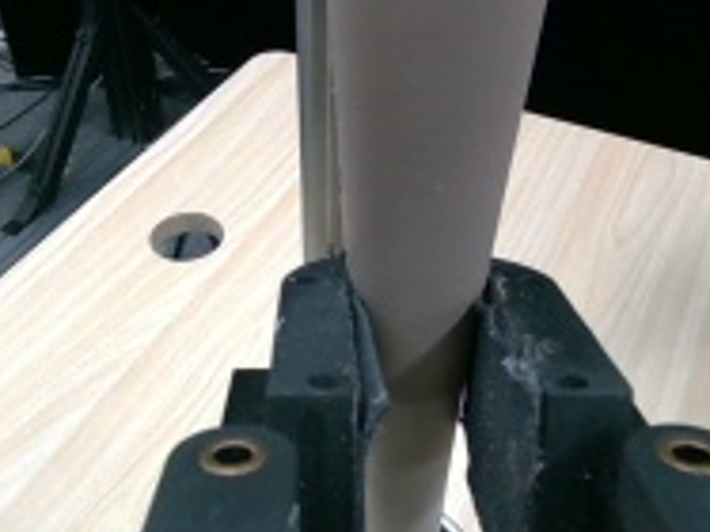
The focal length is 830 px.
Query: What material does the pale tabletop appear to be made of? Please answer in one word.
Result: Wood
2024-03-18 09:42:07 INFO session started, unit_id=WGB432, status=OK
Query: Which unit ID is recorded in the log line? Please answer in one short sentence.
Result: The recorded unit ID is WGB432.
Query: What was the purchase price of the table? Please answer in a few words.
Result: The photo cannot show that.
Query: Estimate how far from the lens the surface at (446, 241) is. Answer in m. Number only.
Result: 0.089
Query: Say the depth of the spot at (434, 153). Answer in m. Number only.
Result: 0.081
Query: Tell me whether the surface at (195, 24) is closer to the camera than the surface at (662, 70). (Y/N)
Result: N
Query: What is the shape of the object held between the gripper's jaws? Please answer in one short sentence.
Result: The held object is cylindrical.
